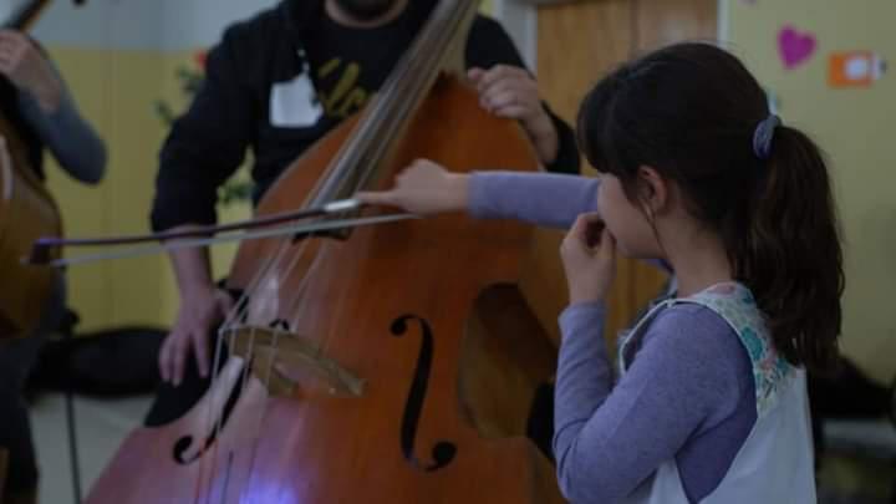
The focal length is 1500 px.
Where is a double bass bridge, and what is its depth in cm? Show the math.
Pixel: (291, 362)
Edges: (225, 335), (362, 392)
Size in the image = sqrt((362 - 225)**2 + (392 - 335)**2) = 148 px
Real size ~ 16.6 cm
Depth = focal length * real size / size in the image = 1500 * 16.6 / 148 = 168.2 cm
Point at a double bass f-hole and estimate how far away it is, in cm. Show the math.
Pixel: (417, 401)
Edges: (412, 315), (427, 471)
Size in the image = sqrt((427 - 412)**2 + (471 - 315)**2) = 157 px
Real size ~ 17.2 cm
Depth = focal length * real size / size in the image = 1500 * 17.2 / 157 = 164.3 cm
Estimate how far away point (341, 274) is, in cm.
182.7
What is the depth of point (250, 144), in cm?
222.6
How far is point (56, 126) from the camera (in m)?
2.37
